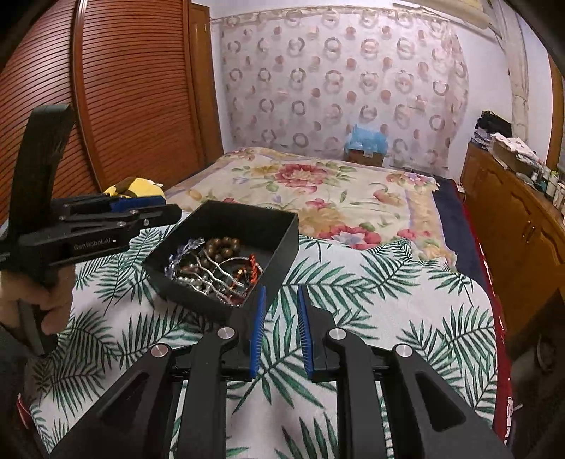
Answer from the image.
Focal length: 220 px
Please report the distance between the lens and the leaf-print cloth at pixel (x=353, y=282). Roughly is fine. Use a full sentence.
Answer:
The camera is separated from the leaf-print cloth at pixel (x=353, y=282) by 23 centimetres.
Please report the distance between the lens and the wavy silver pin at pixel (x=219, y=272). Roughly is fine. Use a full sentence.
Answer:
The camera is separated from the wavy silver pin at pixel (x=219, y=272) by 23 centimetres.
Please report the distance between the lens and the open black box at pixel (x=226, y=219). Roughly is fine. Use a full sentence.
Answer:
The camera is separated from the open black box at pixel (x=226, y=219) by 28 centimetres.
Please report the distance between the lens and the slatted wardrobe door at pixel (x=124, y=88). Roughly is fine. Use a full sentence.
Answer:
The camera is separated from the slatted wardrobe door at pixel (x=124, y=88) by 61 centimetres.
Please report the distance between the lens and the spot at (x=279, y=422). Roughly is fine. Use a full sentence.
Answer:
The camera is separated from the spot at (x=279, y=422) by 13 centimetres.
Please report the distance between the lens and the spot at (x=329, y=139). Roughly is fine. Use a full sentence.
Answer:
The camera is separated from the spot at (x=329, y=139) by 186 centimetres.
